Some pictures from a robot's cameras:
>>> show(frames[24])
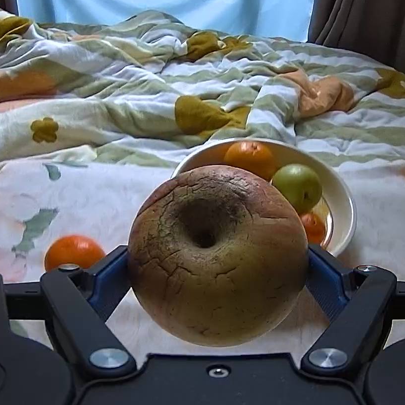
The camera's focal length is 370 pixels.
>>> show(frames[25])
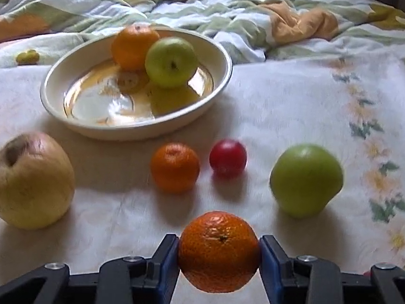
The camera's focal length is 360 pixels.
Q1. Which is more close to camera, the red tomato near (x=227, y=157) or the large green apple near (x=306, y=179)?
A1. the large green apple

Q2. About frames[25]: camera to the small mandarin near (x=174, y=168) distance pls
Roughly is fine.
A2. about 258 millimetres

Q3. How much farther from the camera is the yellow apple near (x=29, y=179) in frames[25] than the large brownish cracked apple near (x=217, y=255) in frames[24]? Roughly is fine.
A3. 97 millimetres

